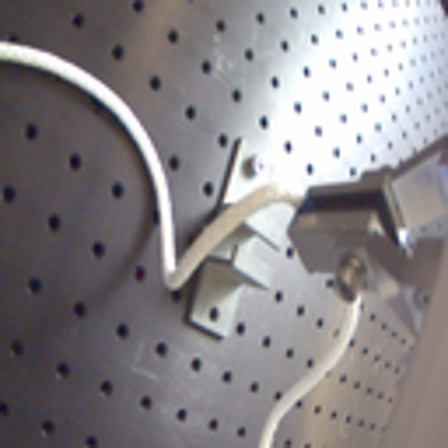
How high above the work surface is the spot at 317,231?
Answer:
9.9 cm
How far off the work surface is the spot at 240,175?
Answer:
0.0 cm
